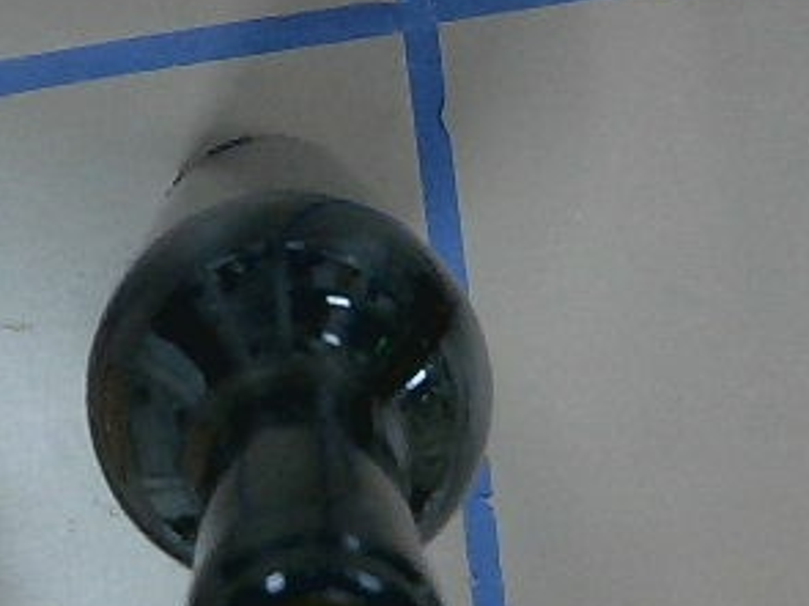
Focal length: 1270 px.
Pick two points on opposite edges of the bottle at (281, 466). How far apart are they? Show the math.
True size ≈ 6.4 cm
Edges: (95, 440), (464, 493)
Apparent size = √((464 − 95)² + (493 − 440)²) = 373 px
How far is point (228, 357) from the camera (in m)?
0.198
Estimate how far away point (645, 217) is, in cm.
37.0
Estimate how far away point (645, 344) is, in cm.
37.6
